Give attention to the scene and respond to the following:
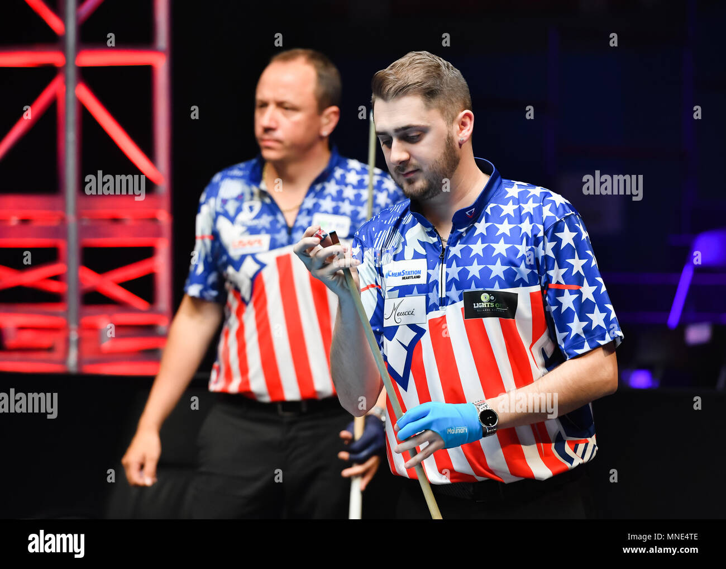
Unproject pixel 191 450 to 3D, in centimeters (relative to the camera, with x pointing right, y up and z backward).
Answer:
(-67, -65, -306)

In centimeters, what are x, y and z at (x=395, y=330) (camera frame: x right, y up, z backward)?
(8, -11, -186)

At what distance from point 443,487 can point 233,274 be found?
1.18 metres

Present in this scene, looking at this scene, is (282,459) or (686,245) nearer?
(282,459)

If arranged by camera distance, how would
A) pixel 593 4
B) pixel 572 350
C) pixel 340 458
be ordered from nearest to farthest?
pixel 572 350, pixel 340 458, pixel 593 4

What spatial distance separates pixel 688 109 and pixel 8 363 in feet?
9.88

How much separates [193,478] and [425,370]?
4.49 ft

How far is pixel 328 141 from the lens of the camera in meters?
2.92

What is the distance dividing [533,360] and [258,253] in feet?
4.02

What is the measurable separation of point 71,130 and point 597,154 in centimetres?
221

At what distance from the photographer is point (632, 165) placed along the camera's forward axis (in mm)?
3297

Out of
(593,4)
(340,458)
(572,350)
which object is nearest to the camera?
(572,350)

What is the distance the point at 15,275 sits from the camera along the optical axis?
3377 millimetres

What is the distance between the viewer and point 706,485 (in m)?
2.77

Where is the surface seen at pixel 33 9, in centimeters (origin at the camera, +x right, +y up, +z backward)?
(-136, 114, -325)

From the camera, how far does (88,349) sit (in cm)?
329

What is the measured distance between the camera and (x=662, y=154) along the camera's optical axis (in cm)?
335

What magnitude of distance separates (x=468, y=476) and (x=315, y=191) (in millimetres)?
1293

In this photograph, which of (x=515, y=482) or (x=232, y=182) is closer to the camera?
(x=515, y=482)

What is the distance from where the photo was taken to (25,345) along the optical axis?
329cm

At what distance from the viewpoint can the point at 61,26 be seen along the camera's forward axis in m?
3.25

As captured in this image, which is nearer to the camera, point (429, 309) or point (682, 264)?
point (429, 309)

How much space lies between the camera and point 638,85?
321 cm
